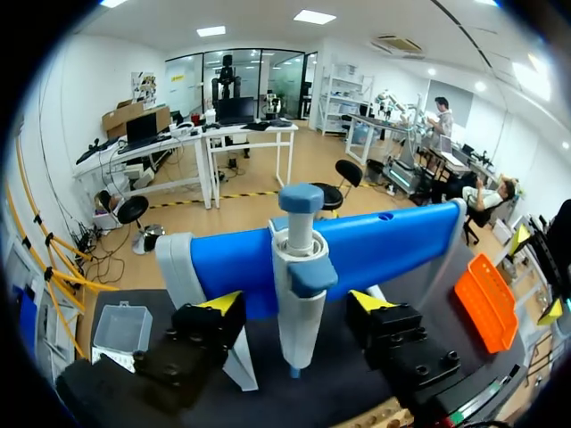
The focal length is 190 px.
how much farther the surface at (228, 184) is than the surface at (235, 131) (m) = 0.80
lens-to-blue stand near (401, 245) distance (m) = 0.14
the surface at (202, 250) to the surface at (300, 86) dist (m) = 5.93
camera-to-pipette near (298, 271) distance (m) = 0.08
foreground pick, the surface at (202, 250) vs the surface at (256, 204) = surface at (202, 250)
the surface at (262, 169) camera range (m) = 2.42
viewer distance to the surface at (300, 86) (m) = 4.48
